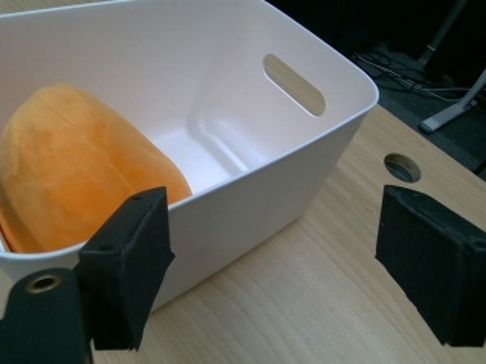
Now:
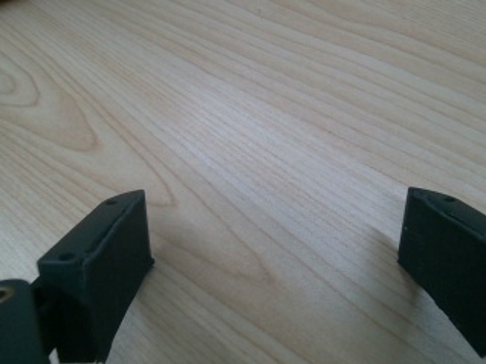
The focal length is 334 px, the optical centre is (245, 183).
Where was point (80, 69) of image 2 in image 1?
out of view
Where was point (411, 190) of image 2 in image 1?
on the gripper
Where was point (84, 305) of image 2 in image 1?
on the gripper
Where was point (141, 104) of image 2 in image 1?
out of view
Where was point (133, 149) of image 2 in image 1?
out of view
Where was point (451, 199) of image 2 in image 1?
on the gripper
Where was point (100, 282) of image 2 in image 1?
on the gripper
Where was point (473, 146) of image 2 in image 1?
out of view
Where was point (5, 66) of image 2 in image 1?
out of view
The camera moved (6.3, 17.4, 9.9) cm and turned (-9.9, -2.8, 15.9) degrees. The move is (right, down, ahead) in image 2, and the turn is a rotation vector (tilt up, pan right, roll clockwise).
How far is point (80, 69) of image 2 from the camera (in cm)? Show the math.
Match in image 1: out of view, so can't triangulate
Depth ≈ 14.5 cm
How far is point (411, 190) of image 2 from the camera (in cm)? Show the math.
Match in image 1: it moves with the camera, so can't triangulate
Depth ≈ 8.3 cm
